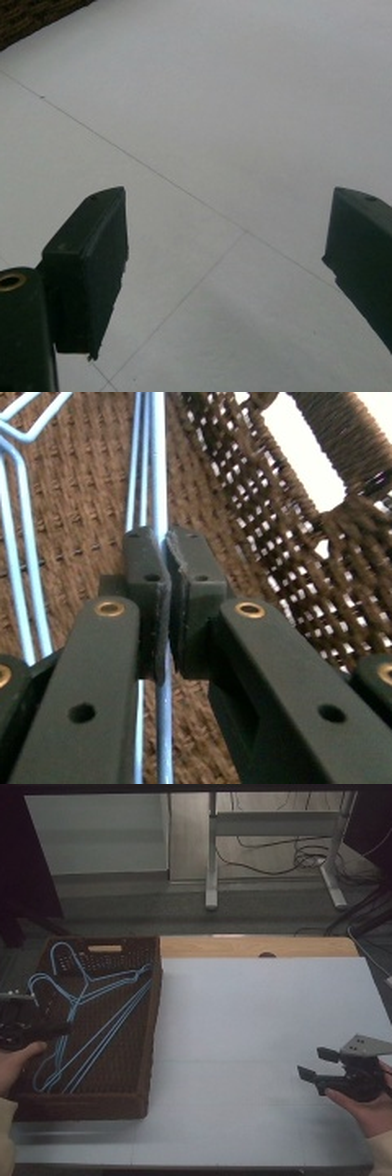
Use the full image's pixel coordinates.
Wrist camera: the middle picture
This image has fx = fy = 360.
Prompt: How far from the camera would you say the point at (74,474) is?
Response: approx. 22.7 cm

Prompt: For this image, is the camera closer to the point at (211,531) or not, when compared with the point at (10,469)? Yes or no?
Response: no

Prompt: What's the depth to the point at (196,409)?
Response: approx. 27.5 cm

